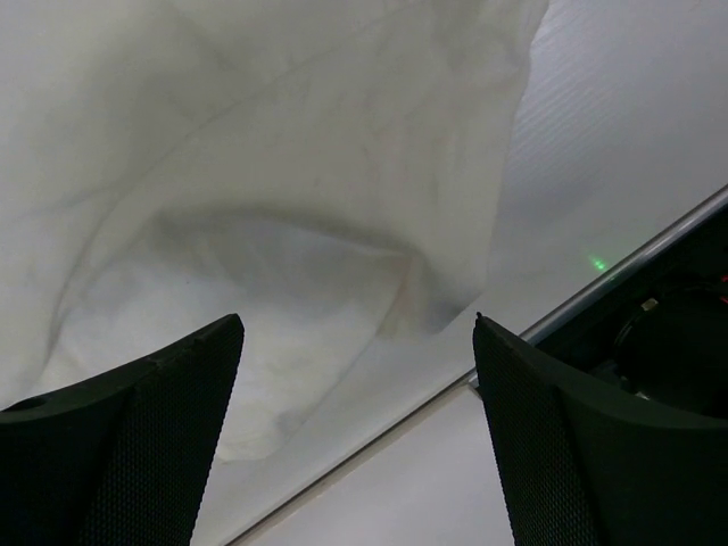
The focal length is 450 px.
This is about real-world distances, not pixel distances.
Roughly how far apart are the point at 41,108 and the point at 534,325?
224mm

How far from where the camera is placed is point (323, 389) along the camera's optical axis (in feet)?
0.71

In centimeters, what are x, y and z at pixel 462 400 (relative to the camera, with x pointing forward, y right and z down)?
(24.6, 4.9, 7.3)

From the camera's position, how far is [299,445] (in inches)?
9.22

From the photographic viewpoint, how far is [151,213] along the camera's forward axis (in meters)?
0.15

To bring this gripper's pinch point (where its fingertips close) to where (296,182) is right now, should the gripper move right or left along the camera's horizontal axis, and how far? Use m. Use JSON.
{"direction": "left", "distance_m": 0.021}

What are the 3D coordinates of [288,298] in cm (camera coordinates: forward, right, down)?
(18.1, -3.5, 1.2)

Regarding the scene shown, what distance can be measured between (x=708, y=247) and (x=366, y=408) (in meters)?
0.20

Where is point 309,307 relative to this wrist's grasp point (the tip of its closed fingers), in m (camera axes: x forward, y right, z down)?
(0.038, -0.021, -0.003)

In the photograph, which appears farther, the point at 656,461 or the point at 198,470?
the point at 198,470

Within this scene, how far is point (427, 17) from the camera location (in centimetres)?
13.8

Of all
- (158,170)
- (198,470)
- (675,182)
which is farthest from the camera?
(675,182)

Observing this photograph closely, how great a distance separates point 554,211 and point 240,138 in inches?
5.32

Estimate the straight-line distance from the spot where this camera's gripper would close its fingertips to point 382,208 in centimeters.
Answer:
4.9

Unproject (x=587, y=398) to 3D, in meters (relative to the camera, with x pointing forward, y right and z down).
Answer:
(0.082, 0.039, 0.024)

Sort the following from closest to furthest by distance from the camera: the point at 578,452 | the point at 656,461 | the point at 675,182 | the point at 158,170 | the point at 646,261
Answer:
1. the point at 656,461
2. the point at 578,452
3. the point at 158,170
4. the point at 675,182
5. the point at 646,261

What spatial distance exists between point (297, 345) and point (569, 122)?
5.69 inches

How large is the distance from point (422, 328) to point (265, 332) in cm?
7.3

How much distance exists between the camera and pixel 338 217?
16.7 cm

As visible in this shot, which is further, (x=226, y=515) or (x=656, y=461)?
(x=226, y=515)

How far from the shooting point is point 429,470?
27.5 cm

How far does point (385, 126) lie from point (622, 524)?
0.421 feet

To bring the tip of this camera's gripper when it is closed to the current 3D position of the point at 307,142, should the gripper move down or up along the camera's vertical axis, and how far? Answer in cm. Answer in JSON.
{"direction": "up", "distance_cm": 6.1}

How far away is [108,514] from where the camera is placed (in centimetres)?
7.8

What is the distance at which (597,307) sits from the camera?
0.786 ft

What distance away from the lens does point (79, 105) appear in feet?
0.41

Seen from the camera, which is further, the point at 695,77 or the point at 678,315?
the point at 678,315
